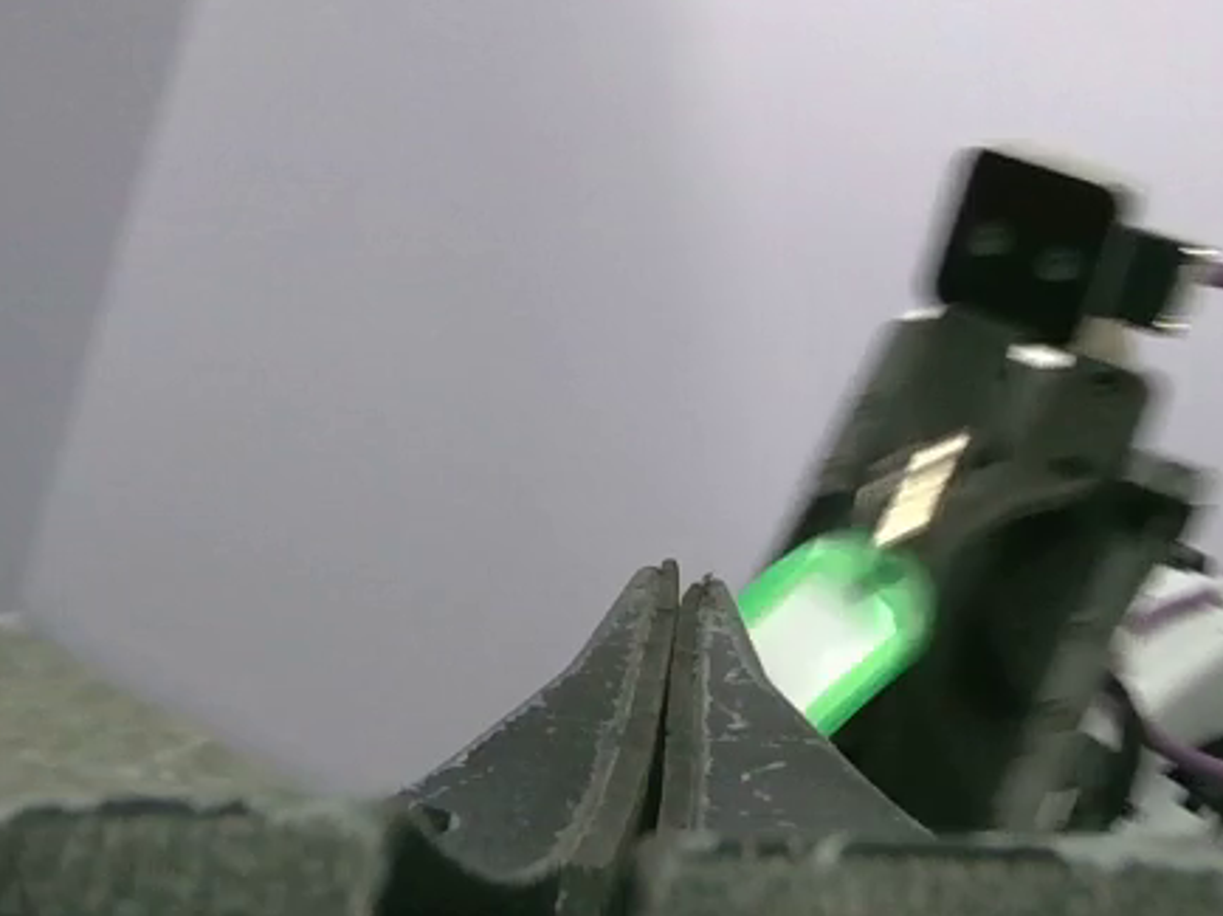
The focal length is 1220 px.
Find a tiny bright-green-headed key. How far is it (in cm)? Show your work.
Position in the image: (838, 621)
Endpoints: (785, 556), (894, 679)
Apparent span = √((894 - 785)² + (679 - 556)²) = 164 px
Real span ≈ 2.1 cm
Distance = focal length · real span / apparent span = 1220 · 2.1 / 164 = 15.6 cm
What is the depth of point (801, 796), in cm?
8.2
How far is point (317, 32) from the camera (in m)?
0.874
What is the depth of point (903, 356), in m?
0.264
